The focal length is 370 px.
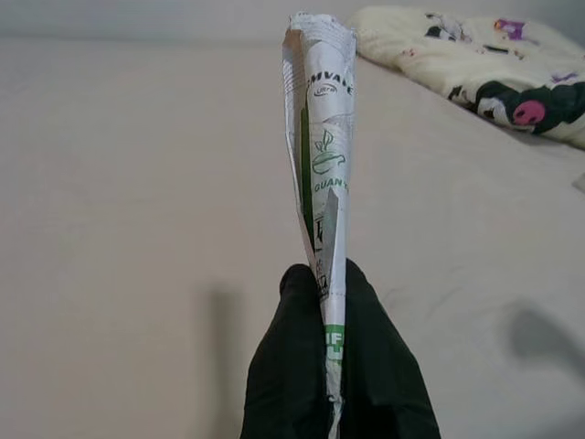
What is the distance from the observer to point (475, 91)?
58.6cm

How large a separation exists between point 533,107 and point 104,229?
1.846 ft

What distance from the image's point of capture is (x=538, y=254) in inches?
13.53

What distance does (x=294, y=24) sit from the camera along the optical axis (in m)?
0.13

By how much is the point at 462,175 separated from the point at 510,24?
0.77 meters

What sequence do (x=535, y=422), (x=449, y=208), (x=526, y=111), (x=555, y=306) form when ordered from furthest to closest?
1. (x=526, y=111)
2. (x=449, y=208)
3. (x=555, y=306)
4. (x=535, y=422)

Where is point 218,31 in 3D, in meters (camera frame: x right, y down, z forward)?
(-0.175, -0.420, 0.831)

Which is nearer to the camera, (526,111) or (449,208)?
(449,208)

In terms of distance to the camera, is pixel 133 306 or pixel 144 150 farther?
pixel 144 150

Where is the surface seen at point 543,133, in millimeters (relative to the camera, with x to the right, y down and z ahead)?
(367, -128, 552)

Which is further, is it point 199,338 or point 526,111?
point 526,111

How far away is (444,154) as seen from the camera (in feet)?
1.58

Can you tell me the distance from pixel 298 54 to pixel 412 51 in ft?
2.33

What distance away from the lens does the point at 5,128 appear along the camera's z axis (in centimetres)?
41.2

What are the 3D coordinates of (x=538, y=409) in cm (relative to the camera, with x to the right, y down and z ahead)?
(15.1, 11.8, 23.1)

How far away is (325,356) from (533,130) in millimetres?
616

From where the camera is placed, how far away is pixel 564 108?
512mm

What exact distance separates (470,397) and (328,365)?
0.681 ft

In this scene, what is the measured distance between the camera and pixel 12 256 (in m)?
0.27

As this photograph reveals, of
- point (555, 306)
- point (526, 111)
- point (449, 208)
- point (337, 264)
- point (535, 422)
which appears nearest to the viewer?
point (337, 264)

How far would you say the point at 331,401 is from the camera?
0.06 m

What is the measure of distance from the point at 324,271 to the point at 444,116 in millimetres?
586

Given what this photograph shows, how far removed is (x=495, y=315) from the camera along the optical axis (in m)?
0.28
